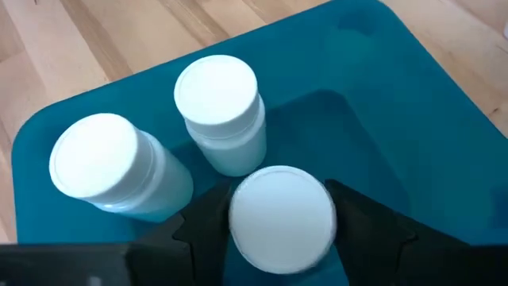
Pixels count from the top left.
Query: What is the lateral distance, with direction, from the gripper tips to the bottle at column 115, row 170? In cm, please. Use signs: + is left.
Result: +6.2
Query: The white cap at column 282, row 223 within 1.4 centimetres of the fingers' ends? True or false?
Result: false
